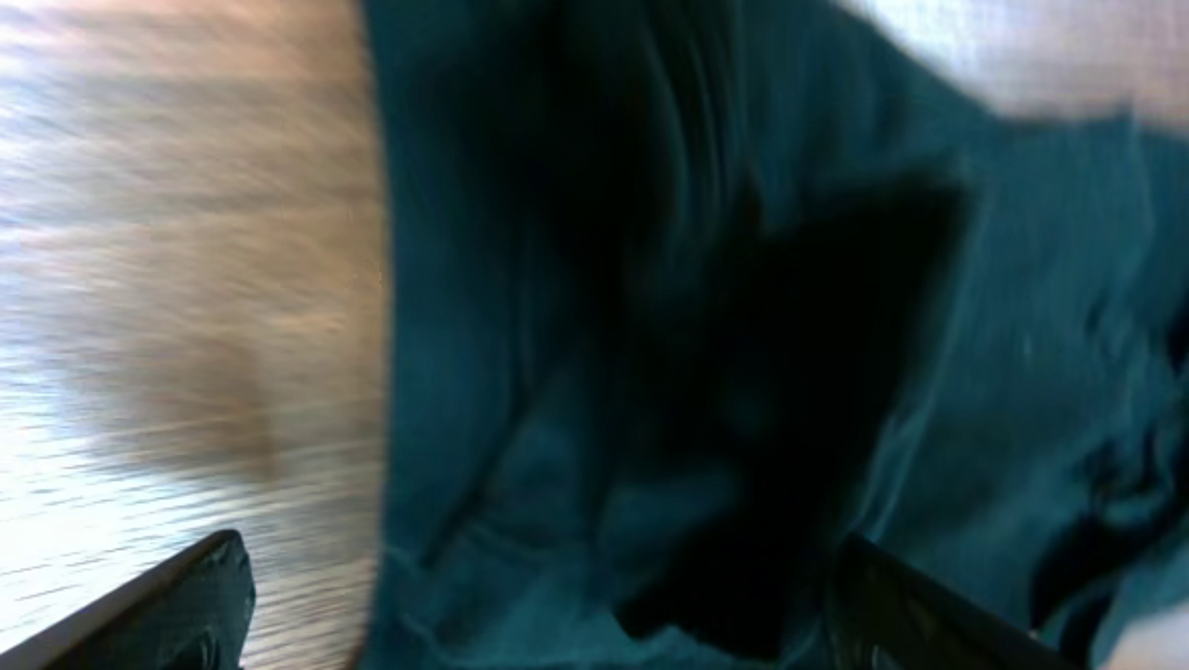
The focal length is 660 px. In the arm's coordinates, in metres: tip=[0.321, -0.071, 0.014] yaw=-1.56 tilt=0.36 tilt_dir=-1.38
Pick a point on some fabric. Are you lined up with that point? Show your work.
Fabric: at (794, 315)
Where the gripper would land: (488, 472)
Offset right in the picture ≈ 0.060 m
Offset up in the picture ≈ 0.023 m
Picture right, in the arm's axes = (cos(yaw), sin(yaw)) = (cos(-1.56), sin(-1.56)) = (0.011, -1.000)
Picture up, in the arm's axes = (-sin(yaw), cos(yaw)) = (1.000, 0.011)
Move = offset right · picture right + offset up · picture up = 0.060 · (0.011, -1.000) + 0.023 · (1.000, 0.011) = (0.024, -0.060) m
New position = tip + move = (0.321, -0.071) + (0.024, -0.060) = (0.345, -0.131) m
Distance to move = √(0.024² + (-0.060)²) = 0.065 m
Lined up (within 0.02 m)? 0.065 ≥ 0.02, so no
